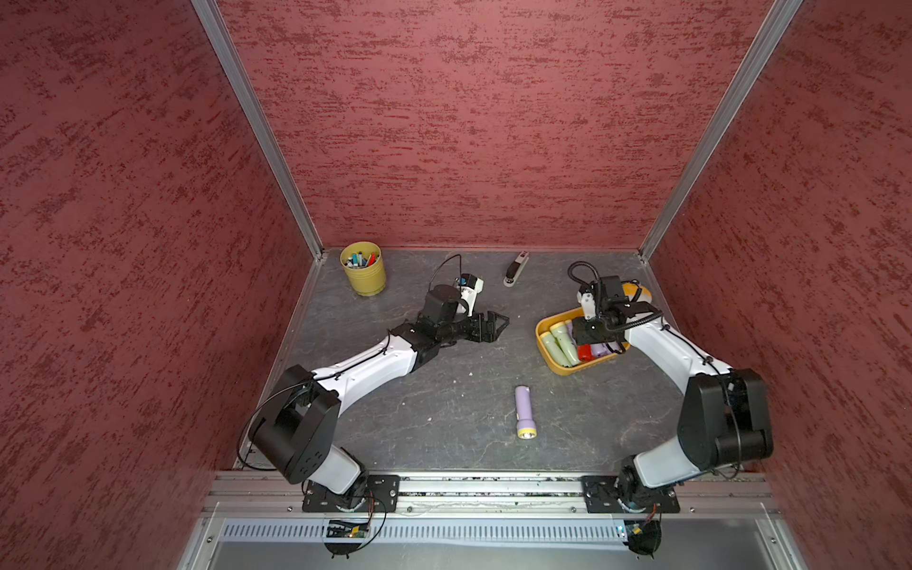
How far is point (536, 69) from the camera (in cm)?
80.3
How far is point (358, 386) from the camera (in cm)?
50.0
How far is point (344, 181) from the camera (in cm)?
104.5
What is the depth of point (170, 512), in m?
0.658
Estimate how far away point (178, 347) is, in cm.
66.7
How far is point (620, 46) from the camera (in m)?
0.767
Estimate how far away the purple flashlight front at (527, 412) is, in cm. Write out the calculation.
Endpoints: (527, 386), (527, 439)
True size ~ 12.4 cm
Size in the image = 439 - 386 = 53 px
Focal length ~ 340 px
Depth = focal length * true size / size in the image = 340 * 12.4 / 53 = 79.5 cm
